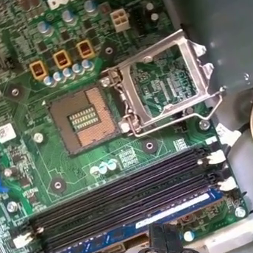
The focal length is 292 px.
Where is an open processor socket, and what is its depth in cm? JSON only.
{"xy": [84, 118], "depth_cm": 21.2}
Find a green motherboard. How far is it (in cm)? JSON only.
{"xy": [18, 85], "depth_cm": 21.0}
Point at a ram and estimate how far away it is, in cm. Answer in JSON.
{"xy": [113, 236], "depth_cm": 19.8}
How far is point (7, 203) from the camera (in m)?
0.22
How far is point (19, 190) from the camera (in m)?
0.22
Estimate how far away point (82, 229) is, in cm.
21.5
